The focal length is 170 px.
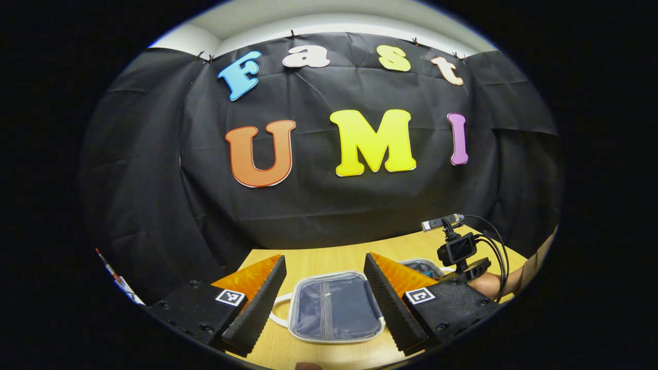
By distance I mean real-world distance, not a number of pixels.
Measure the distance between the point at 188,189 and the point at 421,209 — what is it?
1.04 meters

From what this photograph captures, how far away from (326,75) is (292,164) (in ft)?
1.50

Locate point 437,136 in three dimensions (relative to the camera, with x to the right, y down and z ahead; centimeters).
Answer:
(49.2, -25.7, 58.6)

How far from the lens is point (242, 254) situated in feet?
2.12

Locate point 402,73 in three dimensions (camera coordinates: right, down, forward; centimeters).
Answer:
(35.5, -61.8, 53.3)

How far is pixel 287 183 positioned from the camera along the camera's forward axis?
1.968 ft

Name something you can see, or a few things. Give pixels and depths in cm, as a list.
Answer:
- suitcase [334, 307]: 28.7 cm
- wooden counter [329, 256]: 58.4 cm

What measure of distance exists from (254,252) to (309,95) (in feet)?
2.56

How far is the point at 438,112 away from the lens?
0.57 metres

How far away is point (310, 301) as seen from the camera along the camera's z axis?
308 mm

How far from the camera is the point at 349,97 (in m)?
0.55

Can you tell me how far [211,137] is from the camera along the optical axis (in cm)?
54.0

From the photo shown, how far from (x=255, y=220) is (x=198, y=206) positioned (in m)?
0.29

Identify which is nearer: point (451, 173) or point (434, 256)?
point (434, 256)

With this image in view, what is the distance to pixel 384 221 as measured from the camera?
64.4cm

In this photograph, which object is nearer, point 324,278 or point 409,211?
point 324,278

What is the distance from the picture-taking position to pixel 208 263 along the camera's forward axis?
53.5 cm

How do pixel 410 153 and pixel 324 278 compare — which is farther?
pixel 410 153
